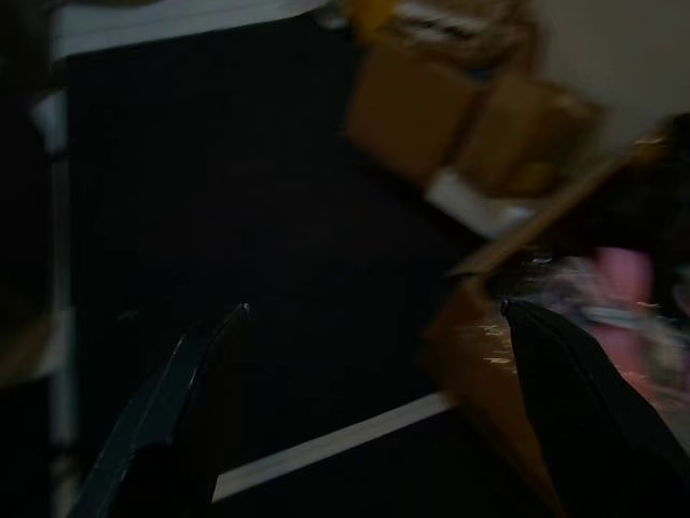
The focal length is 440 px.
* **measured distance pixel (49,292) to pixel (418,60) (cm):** 84.7
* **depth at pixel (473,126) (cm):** 80.4
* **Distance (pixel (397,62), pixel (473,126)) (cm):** 19.6
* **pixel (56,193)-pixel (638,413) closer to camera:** pixel (638,413)
